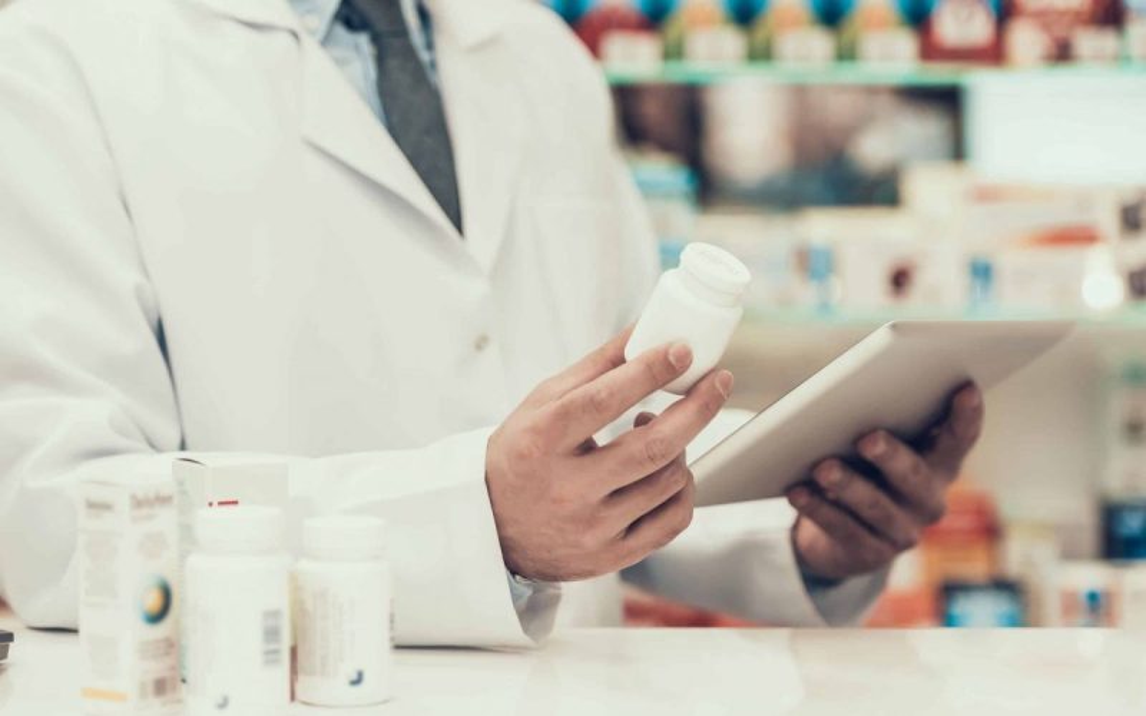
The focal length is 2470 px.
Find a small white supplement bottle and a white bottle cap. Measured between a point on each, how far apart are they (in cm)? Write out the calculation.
Small white supplement bottle: at (343, 612), depth: about 114.1 cm
White bottle cap: at (239, 530), depth: about 110.8 cm
Gap in the image plane: about 5.9 cm
Depth gap = 114.1 - 110.8 = 3.3 cm
Total distance = sqrt(gap in the image plane^2 + depth gap^2) = sqrt(5.9^2 + 3.3^2) = 6.8 cm
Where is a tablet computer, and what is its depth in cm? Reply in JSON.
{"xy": [868, 401], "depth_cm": 136.8}
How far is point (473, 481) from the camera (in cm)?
127.4
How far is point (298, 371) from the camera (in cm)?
154.9
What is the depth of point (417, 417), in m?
1.58
